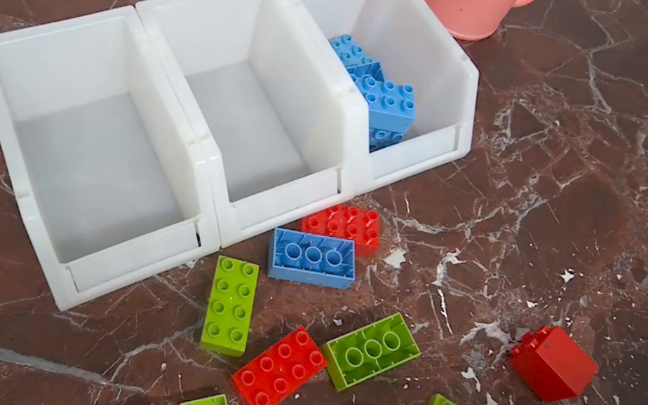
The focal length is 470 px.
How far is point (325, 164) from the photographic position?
0.41 meters

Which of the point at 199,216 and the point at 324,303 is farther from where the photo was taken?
the point at 324,303

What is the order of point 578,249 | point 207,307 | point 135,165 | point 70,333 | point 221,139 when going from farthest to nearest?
point 578,249 → point 221,139 → point 135,165 → point 207,307 → point 70,333

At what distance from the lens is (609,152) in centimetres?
56.2

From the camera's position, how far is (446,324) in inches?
15.90

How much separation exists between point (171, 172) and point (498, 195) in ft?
1.00

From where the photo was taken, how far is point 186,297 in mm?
339

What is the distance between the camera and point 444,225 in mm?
451

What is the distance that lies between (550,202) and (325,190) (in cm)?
23.8

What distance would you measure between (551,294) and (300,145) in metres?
0.24

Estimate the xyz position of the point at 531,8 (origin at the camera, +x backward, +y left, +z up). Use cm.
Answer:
(-64.4, -22.8, 20.7)

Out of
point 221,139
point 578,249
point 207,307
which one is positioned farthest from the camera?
point 578,249

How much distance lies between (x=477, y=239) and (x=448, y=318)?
0.08 meters

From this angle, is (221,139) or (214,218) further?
(221,139)

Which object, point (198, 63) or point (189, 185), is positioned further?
point (198, 63)

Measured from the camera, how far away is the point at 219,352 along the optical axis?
328 millimetres

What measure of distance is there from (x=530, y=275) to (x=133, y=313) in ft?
1.11

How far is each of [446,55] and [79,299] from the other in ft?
1.14

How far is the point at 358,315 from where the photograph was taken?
381 millimetres

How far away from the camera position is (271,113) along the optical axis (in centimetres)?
44.5

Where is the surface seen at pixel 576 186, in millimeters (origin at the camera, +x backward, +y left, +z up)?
(-524, -232, 10)

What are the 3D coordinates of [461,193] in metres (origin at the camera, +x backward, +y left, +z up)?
(-0.475, -0.118, 0.005)

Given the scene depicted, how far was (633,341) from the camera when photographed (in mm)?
456
